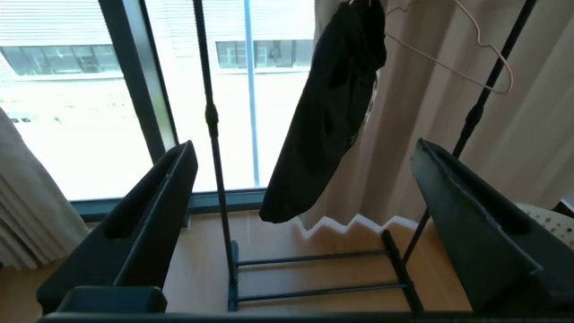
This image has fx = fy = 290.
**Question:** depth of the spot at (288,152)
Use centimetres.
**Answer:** 63.7cm

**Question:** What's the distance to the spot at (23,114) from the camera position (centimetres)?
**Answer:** 118.0cm

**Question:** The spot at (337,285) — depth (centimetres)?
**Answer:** 124.4cm

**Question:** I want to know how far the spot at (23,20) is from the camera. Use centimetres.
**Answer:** 98.2cm

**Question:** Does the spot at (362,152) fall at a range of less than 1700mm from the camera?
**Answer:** Yes

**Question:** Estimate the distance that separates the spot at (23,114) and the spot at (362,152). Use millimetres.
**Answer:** 1399mm

